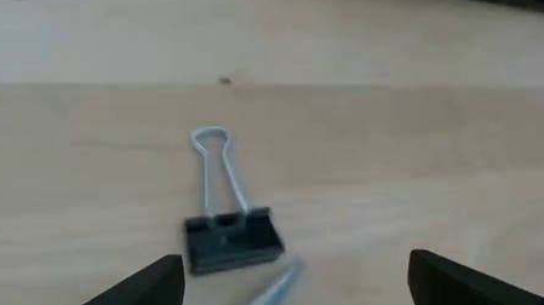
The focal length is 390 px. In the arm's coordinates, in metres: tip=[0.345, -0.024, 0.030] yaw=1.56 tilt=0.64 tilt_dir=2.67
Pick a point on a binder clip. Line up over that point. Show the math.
Binder clip: pixel (228, 226)
Where the gripper would land: (248, 269)
Offset right in the picture ~ -0.009 m
Offset up in the picture ~ 0.016 m
Picture right, in the arm's axes = (cos(yaw), sin(yaw)) = (cos(1.56), sin(1.56)) = (0.011, 1.000)
Picture up, in the arm's axes = (-sin(yaw), cos(yaw)) = (-1.000, 0.011)
Move = offset right * picture right + offset up * picture up = -0.009 * (0.011, 1.000) + 0.016 * (-1.000, 0.011) = (-0.016, -0.009) m
Target = tip + move = (0.345, -0.024) + (-0.016, -0.009) = (0.329, -0.033) m
Distance to move = sqrt((-0.016)**2 + (-0.009)**2) = 0.018 m
Lined up before the move (within 0.02 m)? 0.018 < 0.02, so yes
